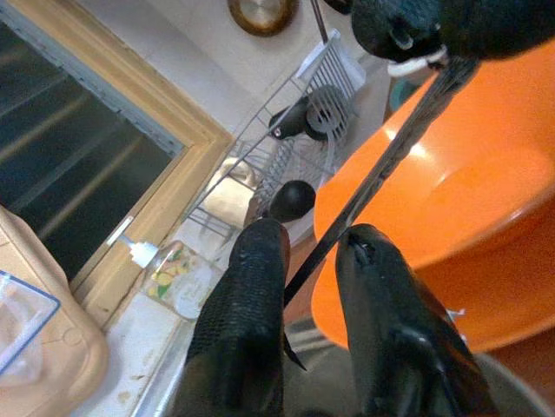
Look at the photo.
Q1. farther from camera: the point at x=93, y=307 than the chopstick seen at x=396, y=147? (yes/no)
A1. Yes

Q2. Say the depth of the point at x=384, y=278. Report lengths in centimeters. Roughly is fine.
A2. The point at x=384, y=278 sits about 7 centimeters away.

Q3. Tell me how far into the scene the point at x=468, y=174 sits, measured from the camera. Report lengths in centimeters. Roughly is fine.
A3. I'd estimate 25 centimeters.

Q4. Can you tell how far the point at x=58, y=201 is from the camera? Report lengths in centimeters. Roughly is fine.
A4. 56 centimeters from the camera.

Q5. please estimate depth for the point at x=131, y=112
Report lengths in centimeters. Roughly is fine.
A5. I'd estimate 71 centimeters.

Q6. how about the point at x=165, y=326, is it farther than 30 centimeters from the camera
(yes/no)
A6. Yes

